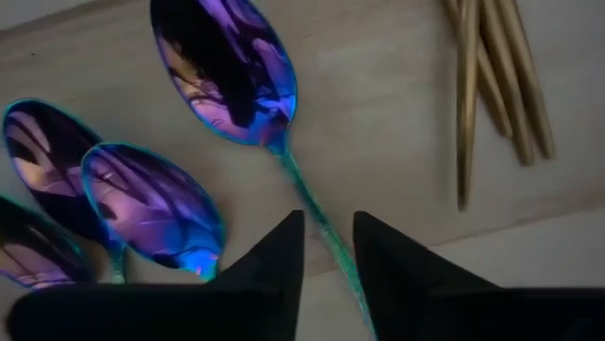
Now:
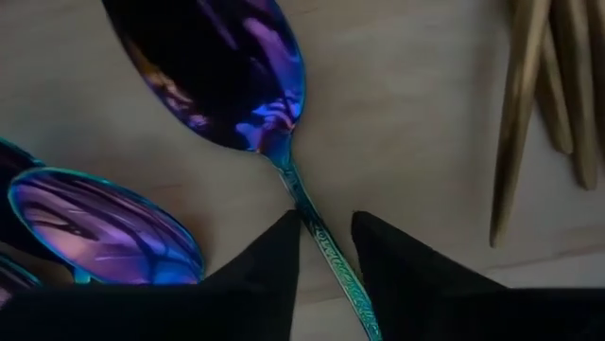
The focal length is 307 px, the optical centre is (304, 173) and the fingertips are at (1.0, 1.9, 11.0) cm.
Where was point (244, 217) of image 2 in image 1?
[256, 198]
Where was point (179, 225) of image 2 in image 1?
[208, 198]
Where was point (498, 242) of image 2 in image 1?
[466, 207]
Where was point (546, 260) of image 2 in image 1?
[507, 227]
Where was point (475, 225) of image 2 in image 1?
[443, 200]
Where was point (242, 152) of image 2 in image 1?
[248, 145]
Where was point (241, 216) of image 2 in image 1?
[254, 197]
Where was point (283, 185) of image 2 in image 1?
[284, 171]
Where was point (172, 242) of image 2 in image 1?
[205, 212]
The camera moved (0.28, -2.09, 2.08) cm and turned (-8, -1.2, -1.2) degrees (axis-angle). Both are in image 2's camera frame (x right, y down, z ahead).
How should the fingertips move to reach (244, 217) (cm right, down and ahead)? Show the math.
Match in image 1: (256, 198)
Lens distortion: small
Corrected for the turn = (256, 198) rotated by (8, 1.2, 1.2) degrees = (263, 154)
Shift in y = 154 − 217 = -63 px
Pixels from centre = 154 − 173 = -19 px
Depth = (focal length × move down − pixels from centre × move ahead) / shift = (307 × (-2.09) − (-19) × 2.08) / (-63) = (-641.63 − (-39.52)) / (-63) = -602.11 / (-63) = 9.6 cm
Right of the camera = (x − centre x) × depth / focal length = (244 − 304) × 9.6 / 307 = -1.9 cm
Down from the camera = (y − centre y) × depth / focal length = (217 − 173) × 9.6 / 307 = 1.4 cm
Offset = (right, down, depth) − fingertips = (-1.9, 1.4, 9.6) − (1.0, 1.9, 11.0) = (-2.9, -0.5, -1.4) cm
Would the fingertips close on that exact spot? maybe
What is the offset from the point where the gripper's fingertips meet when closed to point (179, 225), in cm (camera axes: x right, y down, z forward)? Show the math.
Match in image 1: (208, 198)
Lens distortion: small
Corrected for the turn = (208, 198) rotated by (8, 1.2, 1.2) degrees = (215, 153)
Shift in y = 153 − 225 = -72 px
Pixels from centre = 153 − 173 = -20 px
Depth = (focal length × move down − pixels from centre × move ahead) / shift = (307 × (-2.09) − (-20) × 2.08) / (-72) = (-641.63 − (-41.6)) / (-72) = -600.03 / (-72) = 8.3 cm
Right of the camera = (x − centre x) × depth / focal length = (179 − 304) × 8.3 / 307 = -3.4 cm
Down from the camera = (y − centre y) × depth / focal length = (225 − 173) × 8.3 / 307 = 1.4 cm
Offset = (right, down, depth) − fingertips = (-3.4, 1.4, 8.3) − (1.0, 1.9, 11.0) = (-4.4, -0.5, -2.7) cm
Would the fingertips close on that exact spot? maybe
